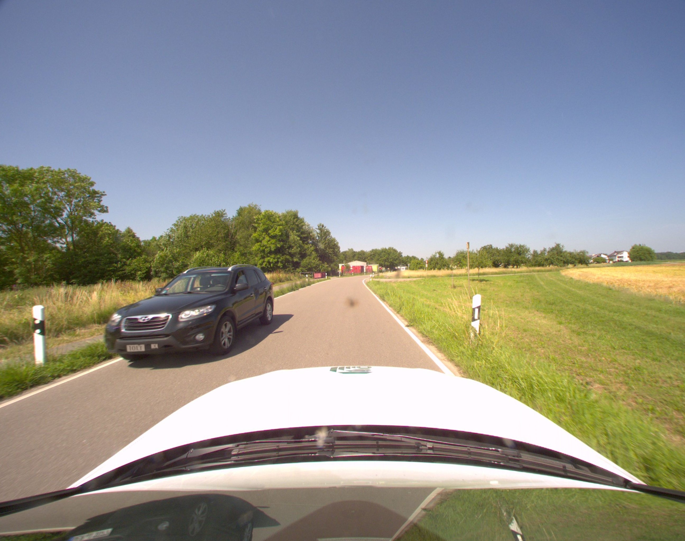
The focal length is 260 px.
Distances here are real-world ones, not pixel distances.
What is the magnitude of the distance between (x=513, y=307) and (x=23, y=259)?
49.1 m

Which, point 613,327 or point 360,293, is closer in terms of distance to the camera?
point 613,327

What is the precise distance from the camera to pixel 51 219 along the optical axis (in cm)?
3144

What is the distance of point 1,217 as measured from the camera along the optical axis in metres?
32.6

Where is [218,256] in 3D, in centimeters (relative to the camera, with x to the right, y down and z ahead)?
(-2137, -209, 4253)

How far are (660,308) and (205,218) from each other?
64600 mm

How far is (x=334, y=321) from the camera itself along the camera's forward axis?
7.47m

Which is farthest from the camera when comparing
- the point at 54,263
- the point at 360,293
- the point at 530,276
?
the point at 530,276

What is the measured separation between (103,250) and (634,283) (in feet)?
189

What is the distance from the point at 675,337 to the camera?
22.6ft

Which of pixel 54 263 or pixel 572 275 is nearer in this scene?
pixel 54 263

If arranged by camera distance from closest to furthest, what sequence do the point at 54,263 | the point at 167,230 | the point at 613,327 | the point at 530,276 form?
1. the point at 613,327
2. the point at 54,263
3. the point at 530,276
4. the point at 167,230

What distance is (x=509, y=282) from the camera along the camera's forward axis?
3320cm

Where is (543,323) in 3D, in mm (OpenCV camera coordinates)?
(7042, 1921, 9183)

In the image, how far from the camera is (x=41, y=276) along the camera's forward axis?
3221 cm

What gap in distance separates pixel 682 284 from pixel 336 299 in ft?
70.4

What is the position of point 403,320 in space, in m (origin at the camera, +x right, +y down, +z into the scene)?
(1.69, 1.52, 7.62)

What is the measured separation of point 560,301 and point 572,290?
579 centimetres

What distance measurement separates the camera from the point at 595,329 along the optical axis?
810 cm

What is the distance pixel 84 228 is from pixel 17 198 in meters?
7.06

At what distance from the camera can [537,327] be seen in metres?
8.82

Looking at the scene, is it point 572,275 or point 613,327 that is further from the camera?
point 572,275

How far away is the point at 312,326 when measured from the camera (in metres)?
6.92
